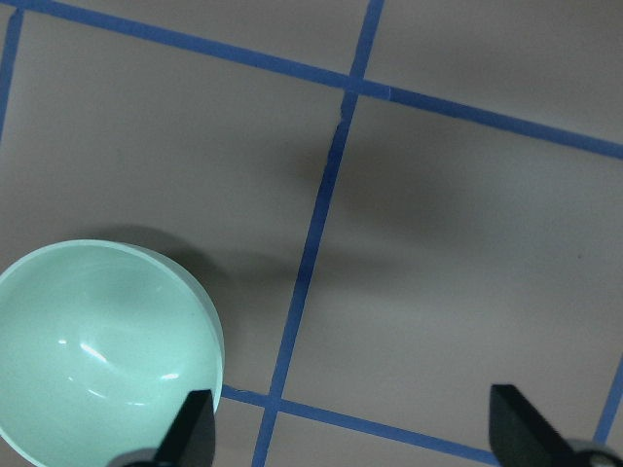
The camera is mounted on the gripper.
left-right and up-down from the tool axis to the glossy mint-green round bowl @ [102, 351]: Left: 163 mm, down: 43 mm.
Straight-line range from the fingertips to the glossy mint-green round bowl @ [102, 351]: 228 mm.
